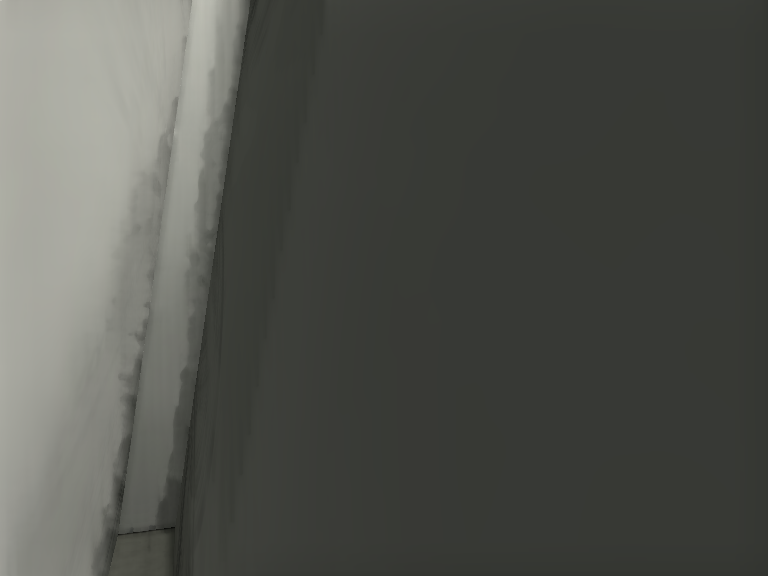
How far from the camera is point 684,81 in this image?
0.075 meters

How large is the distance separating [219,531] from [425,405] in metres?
0.492

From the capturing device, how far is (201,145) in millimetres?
1244

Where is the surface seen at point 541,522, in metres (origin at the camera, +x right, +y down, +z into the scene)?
(0.036, 0.053, 0.090)

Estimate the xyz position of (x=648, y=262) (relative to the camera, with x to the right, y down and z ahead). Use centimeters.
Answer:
(5.1, -0.5, 7.6)

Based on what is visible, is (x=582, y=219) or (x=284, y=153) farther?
(x=284, y=153)

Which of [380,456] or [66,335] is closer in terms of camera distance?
[380,456]

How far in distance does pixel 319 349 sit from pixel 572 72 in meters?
0.190

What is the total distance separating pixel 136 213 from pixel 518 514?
0.725 meters

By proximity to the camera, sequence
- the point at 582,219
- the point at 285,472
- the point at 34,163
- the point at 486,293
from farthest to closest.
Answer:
the point at 285,472 > the point at 34,163 > the point at 486,293 > the point at 582,219

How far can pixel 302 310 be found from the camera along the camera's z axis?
0.285 m

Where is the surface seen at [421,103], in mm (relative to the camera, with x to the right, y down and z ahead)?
(16, -77, 165)

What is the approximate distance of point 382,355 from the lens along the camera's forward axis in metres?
0.168

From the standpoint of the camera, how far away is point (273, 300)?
1.242ft

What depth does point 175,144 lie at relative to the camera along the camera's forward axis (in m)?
1.213

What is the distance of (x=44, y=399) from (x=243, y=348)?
22.0cm

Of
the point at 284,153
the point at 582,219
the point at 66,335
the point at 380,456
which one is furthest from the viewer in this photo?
the point at 284,153

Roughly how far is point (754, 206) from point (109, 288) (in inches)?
23.49

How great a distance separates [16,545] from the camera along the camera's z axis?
0.281 meters

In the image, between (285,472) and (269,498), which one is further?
(269,498)

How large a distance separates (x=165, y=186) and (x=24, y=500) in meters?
1.074

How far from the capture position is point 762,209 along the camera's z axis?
0.062 metres

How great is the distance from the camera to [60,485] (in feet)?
1.271
